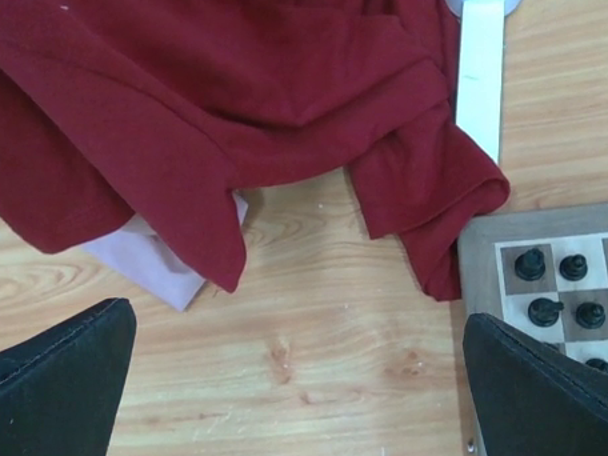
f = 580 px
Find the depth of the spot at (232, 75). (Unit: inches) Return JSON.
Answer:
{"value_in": 12.7}
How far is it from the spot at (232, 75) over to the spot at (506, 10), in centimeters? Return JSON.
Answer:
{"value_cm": 22.9}
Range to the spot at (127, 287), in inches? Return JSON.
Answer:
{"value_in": 17.7}
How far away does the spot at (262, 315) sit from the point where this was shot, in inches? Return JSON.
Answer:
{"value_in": 16.4}
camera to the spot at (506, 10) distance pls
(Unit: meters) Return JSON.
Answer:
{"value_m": 0.428}
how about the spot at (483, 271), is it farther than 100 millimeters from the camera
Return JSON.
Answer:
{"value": true}
